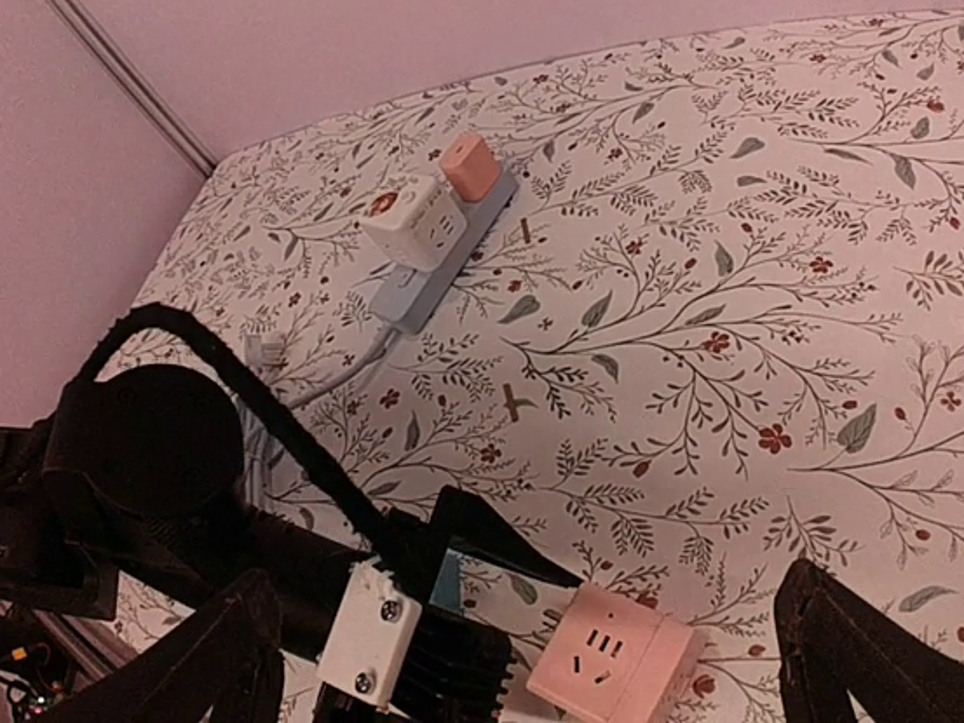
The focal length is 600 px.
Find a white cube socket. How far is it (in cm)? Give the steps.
Location: (415, 222)
Opposite edges: (382, 188), (447, 253)
Span in pixels = sqrt((447 - 382)**2 + (253 - 188)**2) = 92 px
True span ~ 7.3 cm
Distance from the camera = focal length * true span / span in pixels = 600 * 7.3 / 92 = 47.6 cm
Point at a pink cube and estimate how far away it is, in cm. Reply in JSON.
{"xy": [616, 662], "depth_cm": 22.4}
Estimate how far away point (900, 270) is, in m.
0.333
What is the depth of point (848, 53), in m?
0.469
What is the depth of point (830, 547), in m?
0.264
